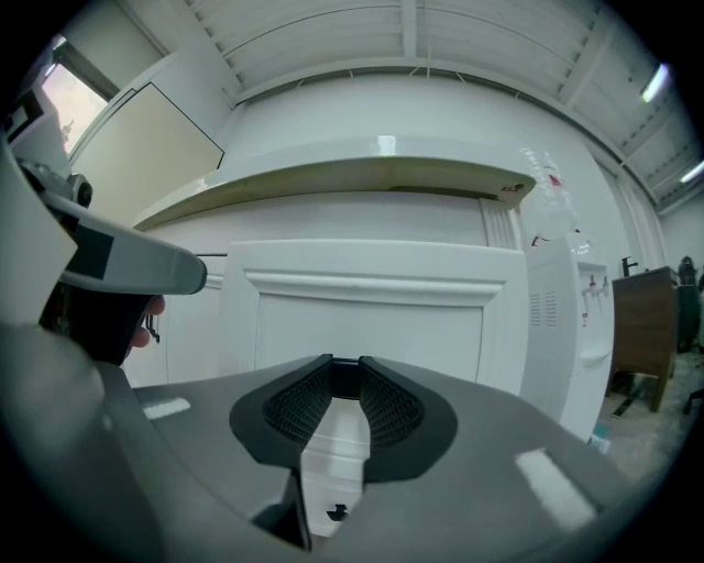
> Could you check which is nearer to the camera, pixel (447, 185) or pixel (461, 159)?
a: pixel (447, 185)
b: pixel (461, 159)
b: pixel (461, 159)
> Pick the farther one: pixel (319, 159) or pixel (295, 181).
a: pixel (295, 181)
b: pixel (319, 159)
a: pixel (295, 181)
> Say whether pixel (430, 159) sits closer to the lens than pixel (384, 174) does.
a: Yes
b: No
a: Yes
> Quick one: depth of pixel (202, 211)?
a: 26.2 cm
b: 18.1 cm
a: 26.2 cm
